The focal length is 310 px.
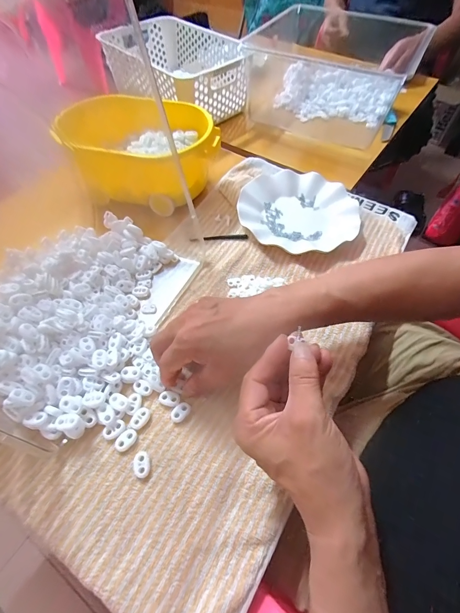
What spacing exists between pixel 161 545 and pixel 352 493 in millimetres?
177

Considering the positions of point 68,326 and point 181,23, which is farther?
point 181,23

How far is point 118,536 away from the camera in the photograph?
268mm

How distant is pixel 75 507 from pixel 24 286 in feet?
0.770

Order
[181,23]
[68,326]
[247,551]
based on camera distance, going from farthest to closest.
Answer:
[181,23]
[68,326]
[247,551]

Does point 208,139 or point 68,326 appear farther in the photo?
point 208,139

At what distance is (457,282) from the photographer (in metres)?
0.294

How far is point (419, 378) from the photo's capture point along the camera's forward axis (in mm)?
405

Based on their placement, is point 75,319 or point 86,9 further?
point 86,9

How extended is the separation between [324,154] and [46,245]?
0.533 meters

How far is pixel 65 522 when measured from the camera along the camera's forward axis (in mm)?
275

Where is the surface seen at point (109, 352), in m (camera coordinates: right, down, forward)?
(-0.133, 0.050, 0.338)

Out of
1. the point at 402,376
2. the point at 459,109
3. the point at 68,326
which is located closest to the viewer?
the point at 68,326

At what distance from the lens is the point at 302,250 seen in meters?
0.455

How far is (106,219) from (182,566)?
1.323 ft

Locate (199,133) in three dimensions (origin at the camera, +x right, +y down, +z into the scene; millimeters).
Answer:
(-51, -285, 509)

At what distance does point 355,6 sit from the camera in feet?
3.539

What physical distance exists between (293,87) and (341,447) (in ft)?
2.657

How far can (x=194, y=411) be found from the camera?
0.326 meters

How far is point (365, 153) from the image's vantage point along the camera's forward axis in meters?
0.619

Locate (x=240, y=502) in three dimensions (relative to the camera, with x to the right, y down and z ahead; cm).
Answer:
(0.9, 17.9, 28.2)

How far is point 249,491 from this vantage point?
28.6 centimetres

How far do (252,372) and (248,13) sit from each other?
2.005m
